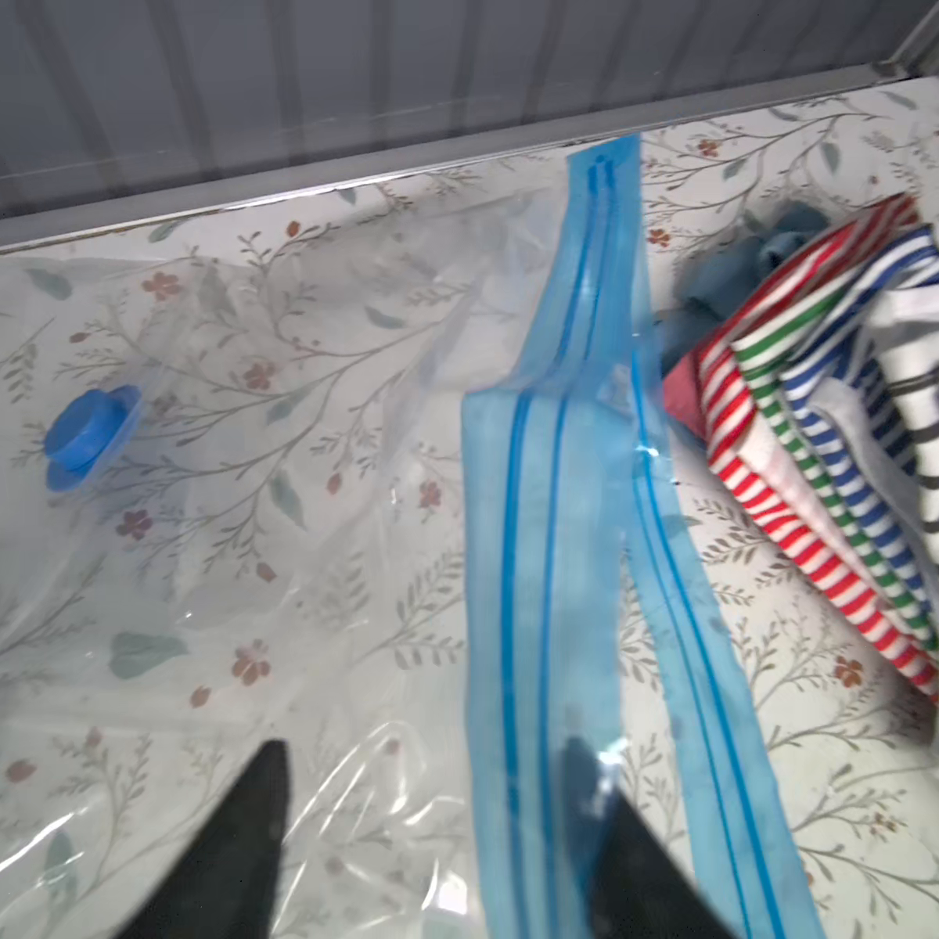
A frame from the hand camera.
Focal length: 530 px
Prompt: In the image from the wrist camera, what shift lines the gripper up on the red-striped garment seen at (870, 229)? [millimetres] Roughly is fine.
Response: 234 mm right, 67 mm up

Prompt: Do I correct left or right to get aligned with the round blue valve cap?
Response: Left

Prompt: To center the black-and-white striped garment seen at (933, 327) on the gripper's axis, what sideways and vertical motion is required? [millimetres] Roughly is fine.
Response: 213 mm right, 37 mm up

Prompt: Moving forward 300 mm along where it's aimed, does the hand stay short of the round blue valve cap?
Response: No

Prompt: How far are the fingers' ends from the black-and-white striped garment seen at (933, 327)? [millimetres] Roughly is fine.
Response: Approx. 267 mm

